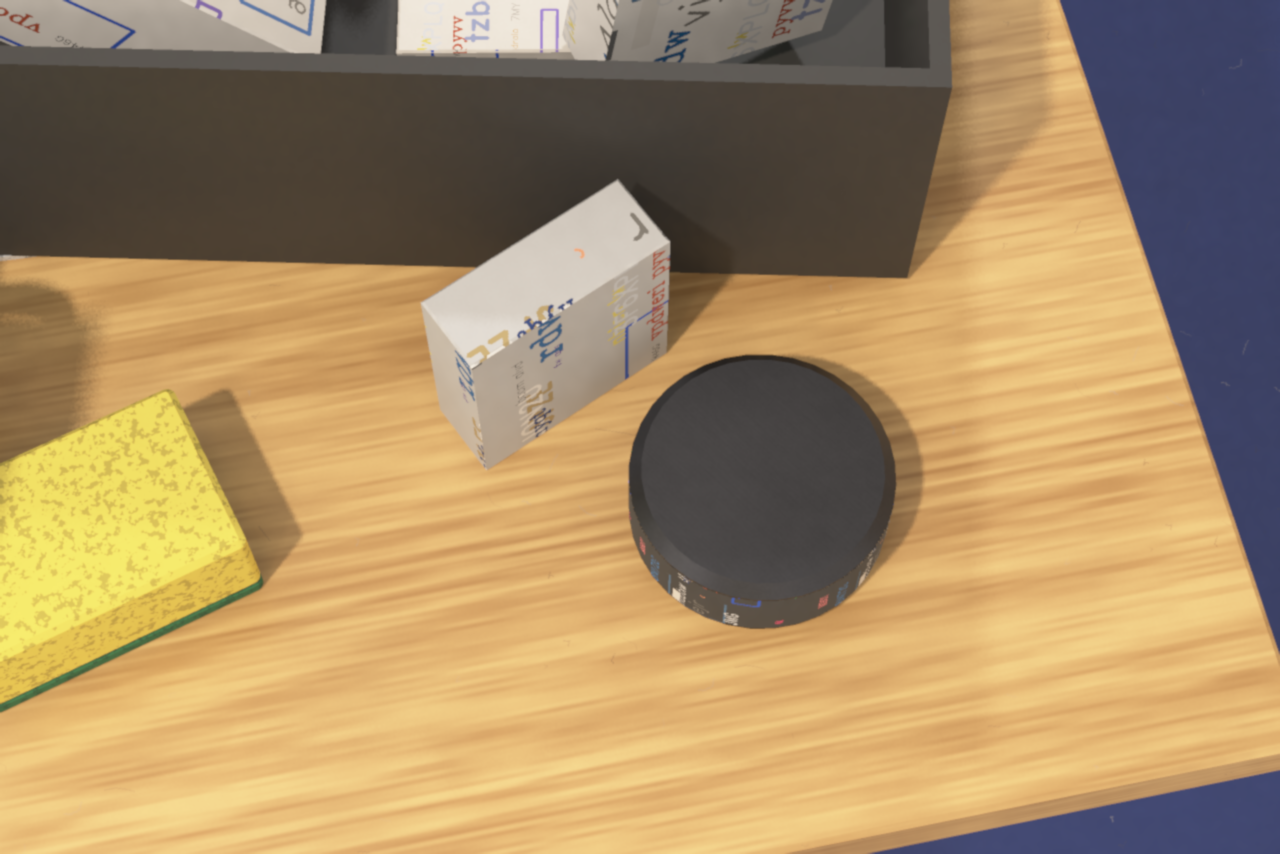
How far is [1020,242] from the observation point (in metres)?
0.79

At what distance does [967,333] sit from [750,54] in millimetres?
131

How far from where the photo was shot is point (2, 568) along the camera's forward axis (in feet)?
2.28

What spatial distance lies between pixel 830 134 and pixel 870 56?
12.7 centimetres

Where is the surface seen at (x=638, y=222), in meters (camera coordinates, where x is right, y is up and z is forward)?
(0.000, 0.063, 0.702)

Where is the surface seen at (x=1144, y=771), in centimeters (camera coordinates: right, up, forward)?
(15.8, -10.8, 71.2)

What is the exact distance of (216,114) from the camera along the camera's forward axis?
697mm

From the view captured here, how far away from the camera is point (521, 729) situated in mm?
717

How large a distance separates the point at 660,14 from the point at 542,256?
0.332ft

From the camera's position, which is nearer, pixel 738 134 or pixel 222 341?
pixel 738 134

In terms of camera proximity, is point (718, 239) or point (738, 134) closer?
point (738, 134)

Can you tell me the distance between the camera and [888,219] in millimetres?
745

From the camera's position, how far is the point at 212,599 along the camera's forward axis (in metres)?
0.72

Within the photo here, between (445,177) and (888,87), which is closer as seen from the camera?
(888,87)

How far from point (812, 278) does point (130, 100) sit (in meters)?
0.24

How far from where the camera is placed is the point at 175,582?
27.52 inches

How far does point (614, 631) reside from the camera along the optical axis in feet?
2.40
